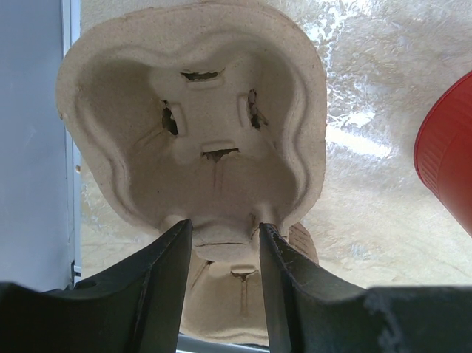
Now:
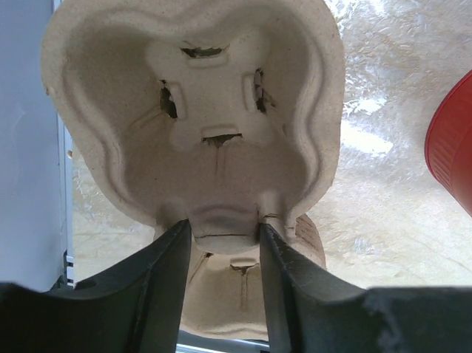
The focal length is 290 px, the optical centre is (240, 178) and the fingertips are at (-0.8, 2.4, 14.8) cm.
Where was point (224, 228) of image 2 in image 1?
[223, 237]
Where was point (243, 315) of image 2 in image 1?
[243, 320]
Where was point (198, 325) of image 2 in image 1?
[200, 330]
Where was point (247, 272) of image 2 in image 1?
[247, 279]
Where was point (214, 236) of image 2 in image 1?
[213, 245]
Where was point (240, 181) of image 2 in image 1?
[236, 193]
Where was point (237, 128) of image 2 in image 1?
[234, 143]
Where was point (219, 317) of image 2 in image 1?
[220, 322]
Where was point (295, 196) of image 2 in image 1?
[287, 207]
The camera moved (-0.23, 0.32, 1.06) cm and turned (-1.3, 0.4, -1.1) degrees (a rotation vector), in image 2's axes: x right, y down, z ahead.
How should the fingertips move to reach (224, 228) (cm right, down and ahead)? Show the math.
In image 1: (223, 237)
Lens distortion: small
Without the rotation = (223, 237) rotated by (1.3, -0.4, 1.1) degrees = (220, 230)
Shift in x = 220 - 224 = -4 px, too small to triangulate
Estimated depth ~ 13.9 cm
Right of the camera = (x - centre x) * depth / focal length = (224 - 240) * 13.9 / 290 = -0.8 cm
Down from the camera = (y - centre y) * depth / focal length = (228 - 178) * 13.9 / 290 = 2.4 cm
Offset = (right, down, depth) - fingertips = (-0.8, 2.4, 13.9) - (-0.8, 2.4, 14.8) = (0.0, 0.0, -0.9) cm
Would the fingertips close on that exact spot? yes
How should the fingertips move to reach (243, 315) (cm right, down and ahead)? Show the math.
In image 1: (243, 320)
Lens distortion: small
Without the rotation = (243, 320) rotated by (1.3, -0.4, 1.1) degrees = (238, 312)
Shift in x = 238 - 243 = -5 px, too small to triangulate
Estimated depth ~ 16.9 cm
Right of the camera = (x - centre x) * depth / focal length = (243 - 240) * 16.9 / 290 = 0.2 cm
Down from the camera = (y - centre y) * depth / focal length = (315 - 178) * 16.9 / 290 = 8.0 cm
Offset = (right, down, depth) - fingertips = (0.2, 8.0, 16.9) - (-0.8, 2.4, 14.8) = (1.0, 5.6, 2.1) cm
Would the fingertips close on that exact spot? no
